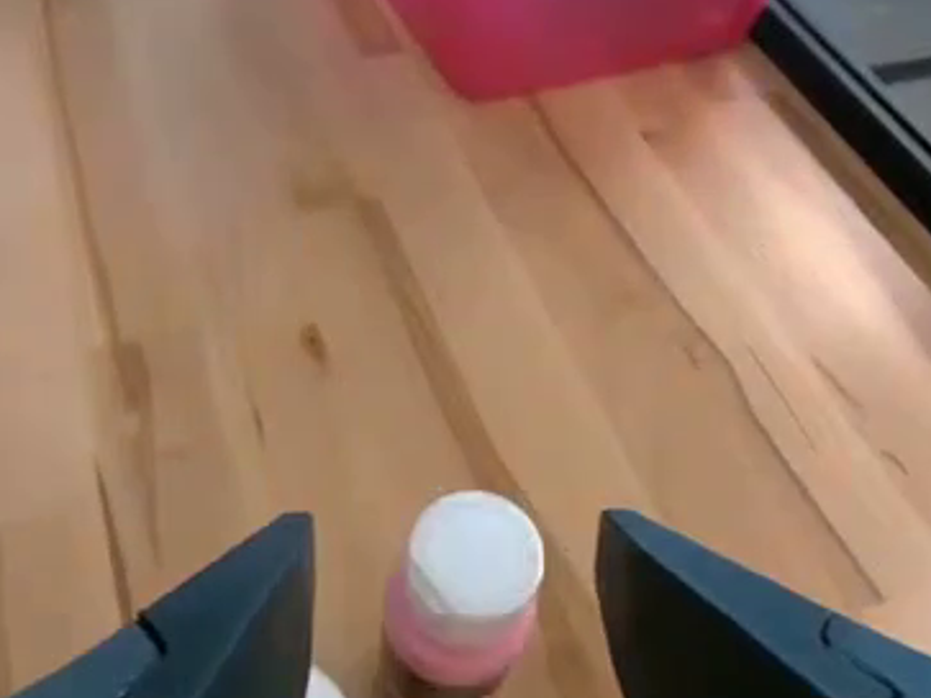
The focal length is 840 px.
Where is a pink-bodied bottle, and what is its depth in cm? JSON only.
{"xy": [460, 599], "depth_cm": 15.6}
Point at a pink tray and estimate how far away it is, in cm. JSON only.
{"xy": [521, 32], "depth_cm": 36.6}
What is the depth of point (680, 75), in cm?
41.7
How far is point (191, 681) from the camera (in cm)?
6.4
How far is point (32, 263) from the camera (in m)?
0.326
